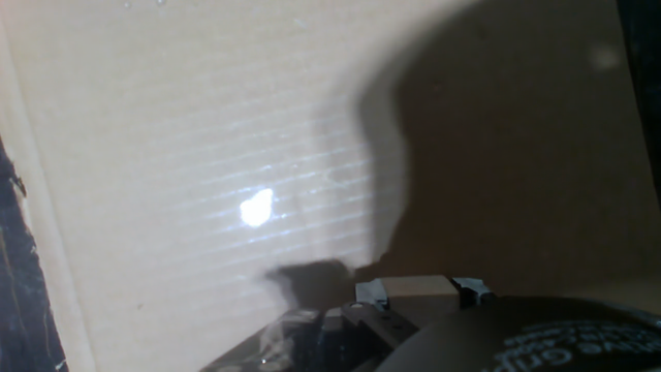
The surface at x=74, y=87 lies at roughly 21.6 cm from the camera.
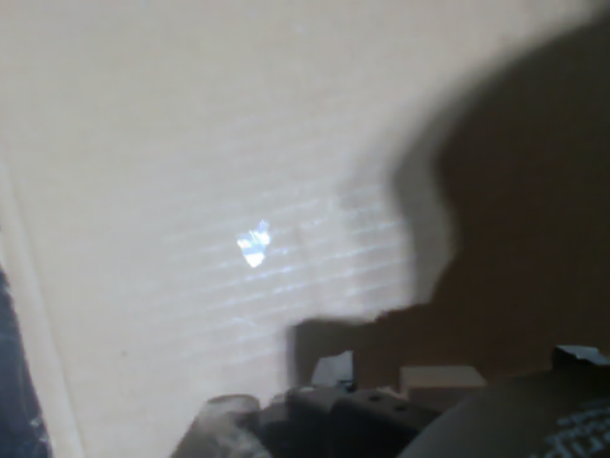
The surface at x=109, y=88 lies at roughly 24.7 cm from the camera.
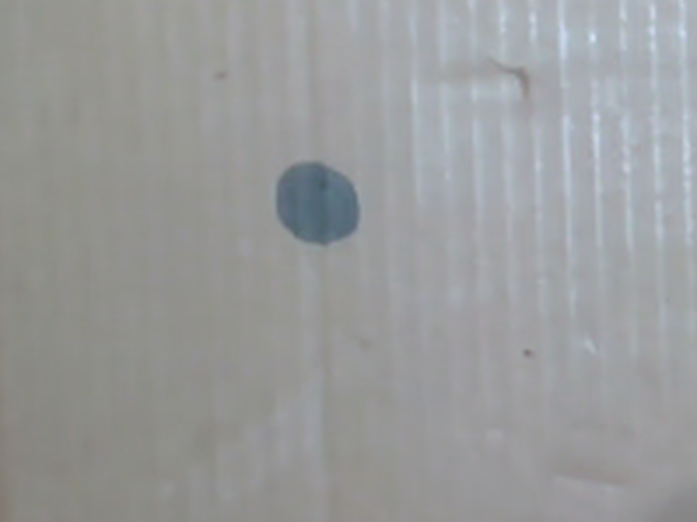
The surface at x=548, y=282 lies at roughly 41.5 cm from the camera.
